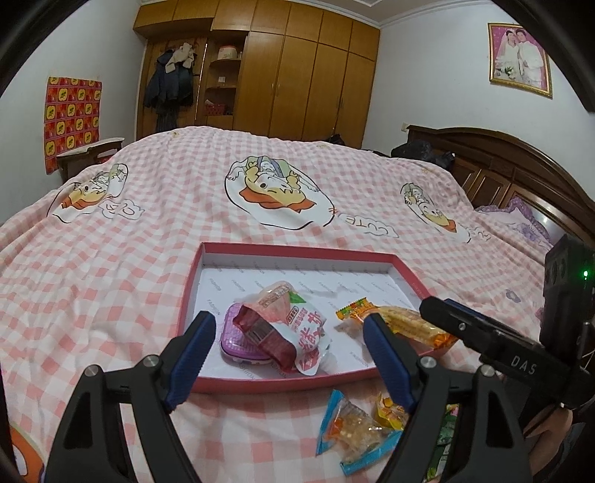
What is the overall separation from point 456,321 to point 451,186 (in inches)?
41.21

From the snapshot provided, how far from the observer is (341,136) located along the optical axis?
2523mm

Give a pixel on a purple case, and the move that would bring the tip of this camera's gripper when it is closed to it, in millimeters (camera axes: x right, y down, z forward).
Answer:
[238,342], offset (-39, 37, 41)

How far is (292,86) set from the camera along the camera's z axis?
2.072m

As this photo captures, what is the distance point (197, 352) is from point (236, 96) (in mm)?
2720

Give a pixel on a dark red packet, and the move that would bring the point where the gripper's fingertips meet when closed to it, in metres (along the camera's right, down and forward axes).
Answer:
(260, 331), offset (-0.019, 0.022, 0.030)

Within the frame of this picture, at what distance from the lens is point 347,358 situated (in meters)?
0.194

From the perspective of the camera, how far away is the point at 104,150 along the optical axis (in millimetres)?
1276

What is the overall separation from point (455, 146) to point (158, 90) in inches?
125.44

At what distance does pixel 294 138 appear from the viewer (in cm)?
244.1

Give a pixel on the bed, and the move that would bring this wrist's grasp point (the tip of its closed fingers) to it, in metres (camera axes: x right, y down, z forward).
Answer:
(149,230), offset (-0.228, -0.073, 0.197)

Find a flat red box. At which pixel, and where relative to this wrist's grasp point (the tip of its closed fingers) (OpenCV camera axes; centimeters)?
[298,253], offset (1.4, -3.5, 16.9)

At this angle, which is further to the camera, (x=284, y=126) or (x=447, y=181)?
(x=284, y=126)

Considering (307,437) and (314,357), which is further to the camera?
(314,357)

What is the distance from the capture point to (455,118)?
47.25 inches

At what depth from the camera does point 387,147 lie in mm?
2136

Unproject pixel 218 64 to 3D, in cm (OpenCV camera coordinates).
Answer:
(-86.0, -238.5, 203.2)

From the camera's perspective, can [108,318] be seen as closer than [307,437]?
No

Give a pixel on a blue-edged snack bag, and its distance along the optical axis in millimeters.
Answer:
(350, 431), 122 millimeters

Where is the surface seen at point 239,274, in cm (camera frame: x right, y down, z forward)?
(-5.8, 2.5, 27.4)

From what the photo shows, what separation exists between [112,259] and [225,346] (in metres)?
0.213

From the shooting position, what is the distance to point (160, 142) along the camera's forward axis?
0.595 metres
